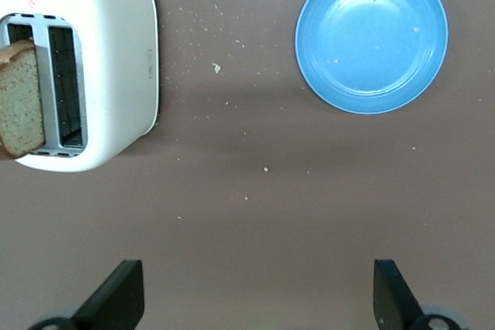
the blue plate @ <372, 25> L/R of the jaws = right
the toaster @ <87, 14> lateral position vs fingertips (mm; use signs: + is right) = -185
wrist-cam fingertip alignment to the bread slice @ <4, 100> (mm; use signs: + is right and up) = (-247, +64)
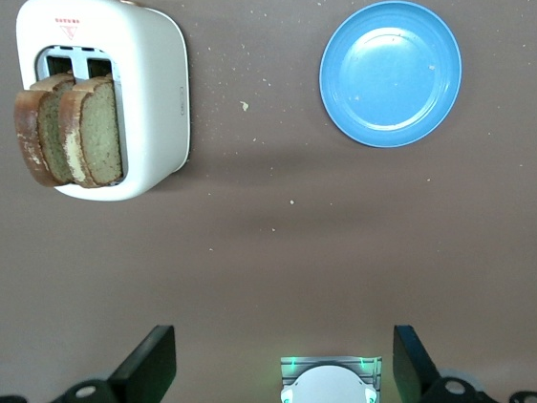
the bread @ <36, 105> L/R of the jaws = left
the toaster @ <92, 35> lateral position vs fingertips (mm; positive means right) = -210
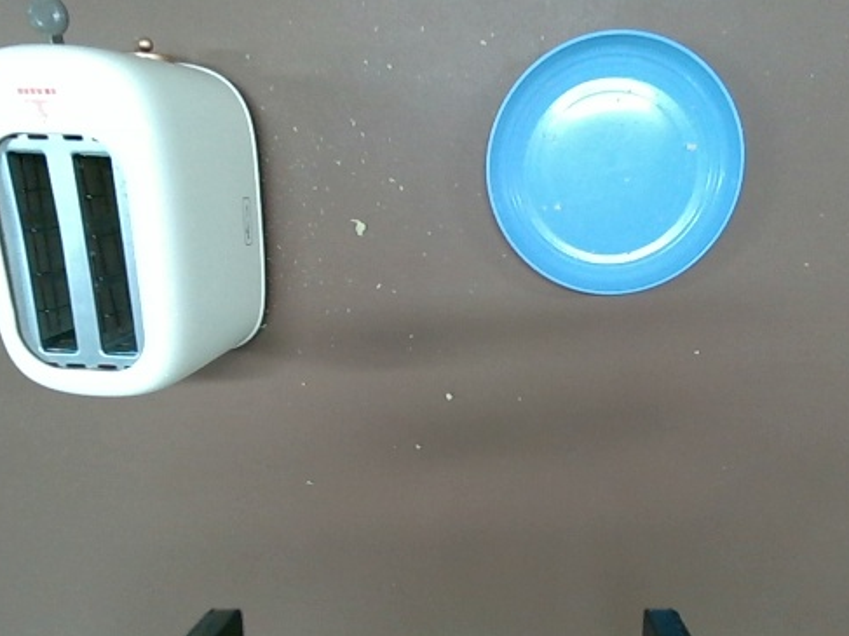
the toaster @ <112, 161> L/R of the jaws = left
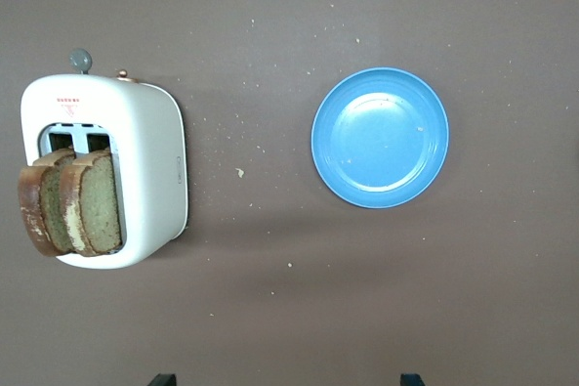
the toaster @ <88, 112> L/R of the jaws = left
